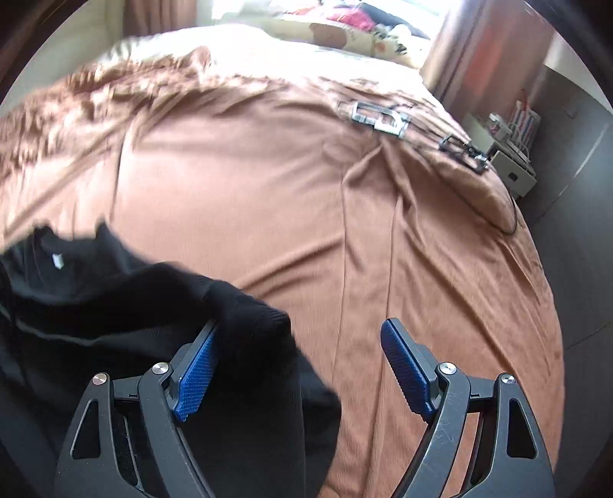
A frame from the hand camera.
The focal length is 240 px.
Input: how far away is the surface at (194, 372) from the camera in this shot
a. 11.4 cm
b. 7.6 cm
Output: b
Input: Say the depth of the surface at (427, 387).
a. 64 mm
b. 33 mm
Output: a
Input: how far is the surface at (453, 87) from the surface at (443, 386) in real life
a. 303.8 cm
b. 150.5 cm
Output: b
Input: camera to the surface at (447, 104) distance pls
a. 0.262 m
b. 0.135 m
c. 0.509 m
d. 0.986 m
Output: d
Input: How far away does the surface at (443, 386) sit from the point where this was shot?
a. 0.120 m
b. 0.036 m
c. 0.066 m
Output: c
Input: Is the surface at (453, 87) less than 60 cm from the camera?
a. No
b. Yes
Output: a
